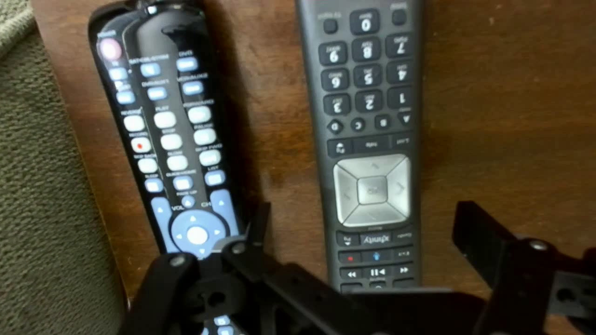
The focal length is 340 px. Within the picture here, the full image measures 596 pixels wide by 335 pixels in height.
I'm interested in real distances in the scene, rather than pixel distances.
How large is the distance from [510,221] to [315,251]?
0.11m

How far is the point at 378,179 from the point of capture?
0.497 ft

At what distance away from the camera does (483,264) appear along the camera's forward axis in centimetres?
13.7

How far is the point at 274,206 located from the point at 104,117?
0.10m

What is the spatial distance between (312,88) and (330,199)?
51mm

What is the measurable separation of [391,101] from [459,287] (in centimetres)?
13.2

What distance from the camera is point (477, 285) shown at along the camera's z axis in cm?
20.3

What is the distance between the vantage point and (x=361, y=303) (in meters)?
0.08

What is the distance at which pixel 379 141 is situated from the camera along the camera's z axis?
0.14m

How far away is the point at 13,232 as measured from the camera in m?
0.15

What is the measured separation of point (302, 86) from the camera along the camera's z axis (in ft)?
0.53

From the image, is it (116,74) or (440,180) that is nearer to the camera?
(116,74)

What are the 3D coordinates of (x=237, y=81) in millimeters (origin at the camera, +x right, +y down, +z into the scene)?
(-30, -42, 162)

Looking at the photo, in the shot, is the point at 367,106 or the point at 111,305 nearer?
the point at 367,106

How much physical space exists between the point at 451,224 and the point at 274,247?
0.10 meters

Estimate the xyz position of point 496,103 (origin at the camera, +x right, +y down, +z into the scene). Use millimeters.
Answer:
(94, -32, 163)

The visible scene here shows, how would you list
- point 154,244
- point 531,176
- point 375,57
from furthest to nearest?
1. point 154,244
2. point 531,176
3. point 375,57

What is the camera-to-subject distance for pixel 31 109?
16.2 cm

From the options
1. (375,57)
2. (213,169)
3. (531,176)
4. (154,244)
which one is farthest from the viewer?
(154,244)

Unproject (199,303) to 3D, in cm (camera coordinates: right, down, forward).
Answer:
(-3.3, 4.3, 11.1)

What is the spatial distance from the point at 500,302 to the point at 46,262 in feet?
0.61

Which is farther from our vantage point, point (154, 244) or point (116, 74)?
point (154, 244)

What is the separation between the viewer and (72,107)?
0.17 metres
